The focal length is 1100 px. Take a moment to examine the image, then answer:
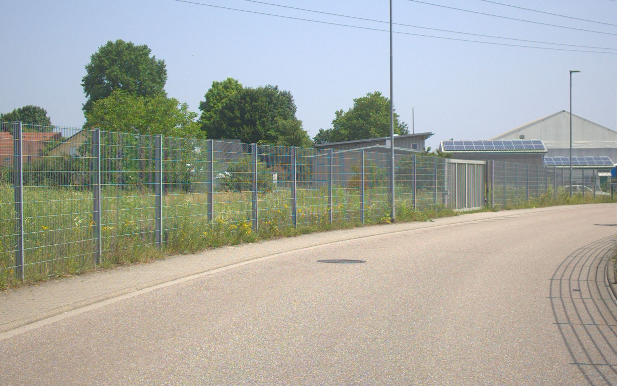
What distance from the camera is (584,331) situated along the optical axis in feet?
35.7

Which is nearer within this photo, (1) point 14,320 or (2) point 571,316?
(1) point 14,320

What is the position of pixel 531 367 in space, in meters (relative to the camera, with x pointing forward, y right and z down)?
(8.90, 1.82, 1.43)

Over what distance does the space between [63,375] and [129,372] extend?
493mm

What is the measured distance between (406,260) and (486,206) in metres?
25.1

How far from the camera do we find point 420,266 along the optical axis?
18.1 meters

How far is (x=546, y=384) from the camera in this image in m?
8.09

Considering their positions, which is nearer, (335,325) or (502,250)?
(335,325)

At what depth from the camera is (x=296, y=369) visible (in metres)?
8.59

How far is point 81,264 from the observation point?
50.8ft

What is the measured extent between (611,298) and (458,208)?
25103 mm

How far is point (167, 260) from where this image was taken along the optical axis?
18.0 metres

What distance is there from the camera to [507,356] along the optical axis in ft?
30.7

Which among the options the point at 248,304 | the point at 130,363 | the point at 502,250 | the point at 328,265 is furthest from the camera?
the point at 502,250

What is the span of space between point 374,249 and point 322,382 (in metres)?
13.8

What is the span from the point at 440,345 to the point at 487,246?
537 inches

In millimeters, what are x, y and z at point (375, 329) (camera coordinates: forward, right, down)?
(10837, 677, 1368)

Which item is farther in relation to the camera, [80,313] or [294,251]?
[294,251]

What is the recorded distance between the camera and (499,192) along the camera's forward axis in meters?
45.4

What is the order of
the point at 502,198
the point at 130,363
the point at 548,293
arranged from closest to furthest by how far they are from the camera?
the point at 130,363 < the point at 548,293 < the point at 502,198

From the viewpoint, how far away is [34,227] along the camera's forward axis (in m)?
15.0

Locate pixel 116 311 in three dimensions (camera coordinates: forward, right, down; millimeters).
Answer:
(11858, -2048, 1313)

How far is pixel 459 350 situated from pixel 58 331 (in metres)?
3.81
